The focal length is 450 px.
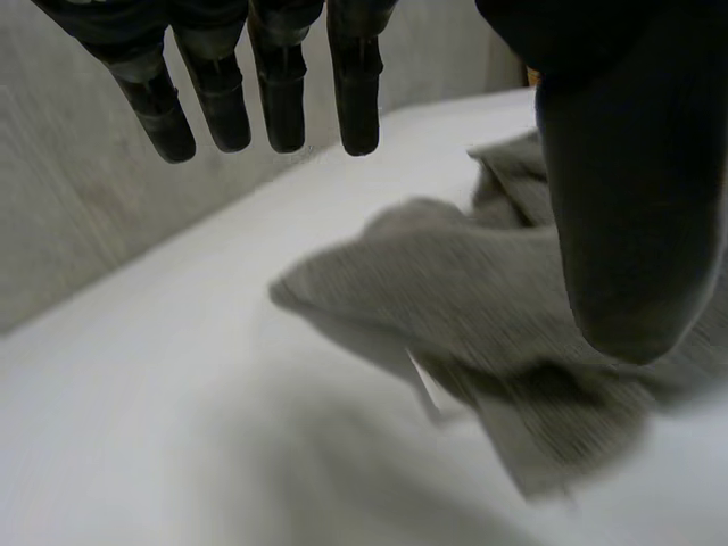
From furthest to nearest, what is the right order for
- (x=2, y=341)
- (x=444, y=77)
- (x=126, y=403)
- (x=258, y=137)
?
1. (x=444, y=77)
2. (x=258, y=137)
3. (x=2, y=341)
4. (x=126, y=403)

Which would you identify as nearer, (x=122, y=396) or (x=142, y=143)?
(x=122, y=396)

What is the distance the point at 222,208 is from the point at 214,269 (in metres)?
0.20

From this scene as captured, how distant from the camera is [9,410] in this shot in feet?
1.42

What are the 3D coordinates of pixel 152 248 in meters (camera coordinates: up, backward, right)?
(0.043, -0.683, -0.326)

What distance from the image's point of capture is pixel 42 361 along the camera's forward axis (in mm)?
492

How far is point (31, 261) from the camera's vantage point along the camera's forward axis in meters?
0.58

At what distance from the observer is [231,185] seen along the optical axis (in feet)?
2.48

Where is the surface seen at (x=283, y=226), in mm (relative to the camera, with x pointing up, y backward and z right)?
(72, -645, -117)

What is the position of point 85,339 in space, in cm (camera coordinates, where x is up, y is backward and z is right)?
(-7.2, -50.7, -31.9)

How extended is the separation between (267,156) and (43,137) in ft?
1.08

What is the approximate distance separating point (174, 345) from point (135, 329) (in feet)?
0.24

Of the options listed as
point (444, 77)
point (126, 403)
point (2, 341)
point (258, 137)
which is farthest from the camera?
point (444, 77)

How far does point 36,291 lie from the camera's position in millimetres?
592

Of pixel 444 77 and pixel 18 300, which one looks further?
pixel 444 77

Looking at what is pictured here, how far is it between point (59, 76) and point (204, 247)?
28.1 cm

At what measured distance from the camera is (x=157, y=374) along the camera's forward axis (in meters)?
0.43

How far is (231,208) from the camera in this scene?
0.74 m

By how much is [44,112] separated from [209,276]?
0.993ft

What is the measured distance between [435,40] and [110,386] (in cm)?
100.4

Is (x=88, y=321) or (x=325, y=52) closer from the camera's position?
(x=88, y=321)

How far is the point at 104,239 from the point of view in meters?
0.64

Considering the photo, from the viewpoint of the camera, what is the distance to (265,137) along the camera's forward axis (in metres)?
0.79
